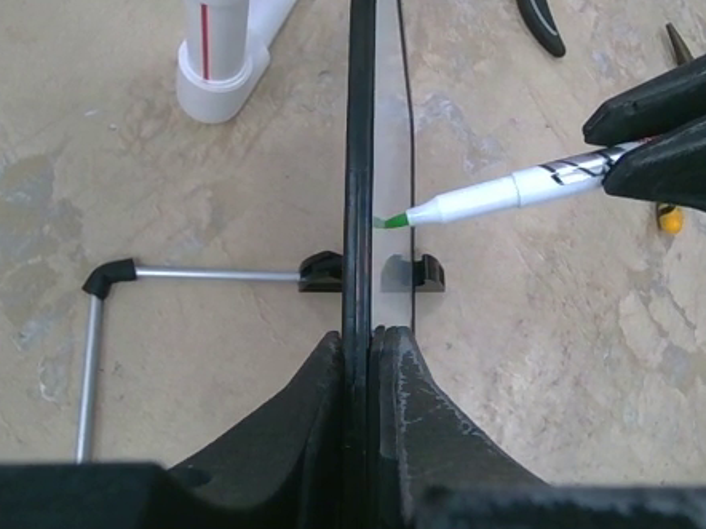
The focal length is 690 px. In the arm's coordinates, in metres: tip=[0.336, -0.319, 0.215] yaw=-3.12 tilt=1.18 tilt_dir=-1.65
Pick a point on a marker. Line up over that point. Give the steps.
Marker: at (569, 176)
Going straight down, the gripper lands at: (288, 406)
Offset right in the image ~ 0.052 m
Offset up in the image ~ 0.045 m
Image right, in the arm's axes = (cos(yaw), sin(yaw)) = (cos(-3.12), sin(-3.12)) = (-1.000, -0.022)
Image up, in the arm's axes = (-sin(yaw), cos(yaw)) = (0.022, -1.000)
Move = offset right * image right + offset up * image up = 0.052 * (-1.000, -0.022) + 0.045 * (0.022, -1.000) = (-0.051, -0.046) m
New position = tip + move = (0.336, -0.319) + (-0.051, -0.046) = (0.285, -0.365) m
Length of the move = sqrt((-0.051)**2 + (-0.046)**2) = 0.069 m
Lined up before moving (within 0.02 m)? 0.069 >= 0.02, so no
